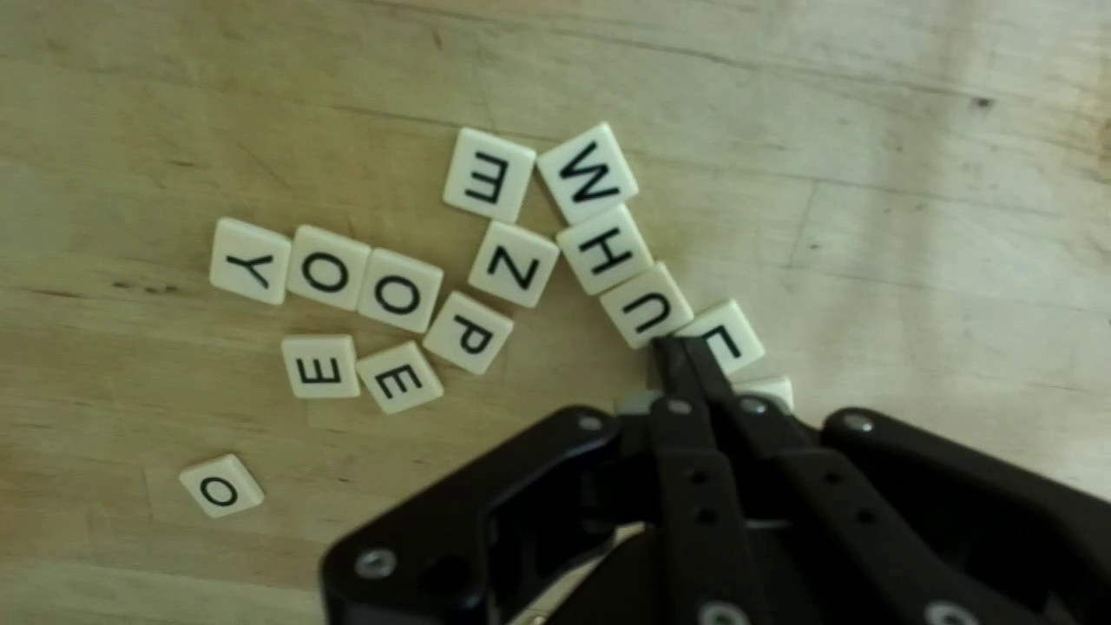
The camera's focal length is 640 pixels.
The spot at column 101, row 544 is 0.0 cm above the work surface.
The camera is 15.3 cm above the work surface.
